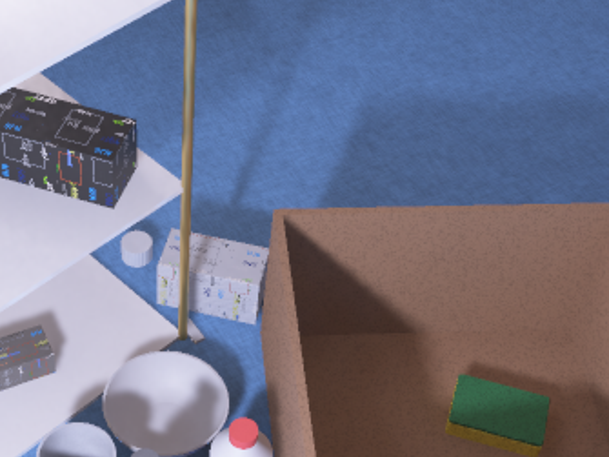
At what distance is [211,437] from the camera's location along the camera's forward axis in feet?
4.220

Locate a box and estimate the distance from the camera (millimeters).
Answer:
(46, 144), 1171 millimeters

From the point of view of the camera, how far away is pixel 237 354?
142.6 cm

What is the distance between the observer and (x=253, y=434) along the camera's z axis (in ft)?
3.904

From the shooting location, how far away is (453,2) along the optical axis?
1.955 m

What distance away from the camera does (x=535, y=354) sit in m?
1.467

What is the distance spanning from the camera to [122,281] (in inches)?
58.54

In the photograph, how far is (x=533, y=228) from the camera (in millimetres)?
1351

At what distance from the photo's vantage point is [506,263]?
1391 mm
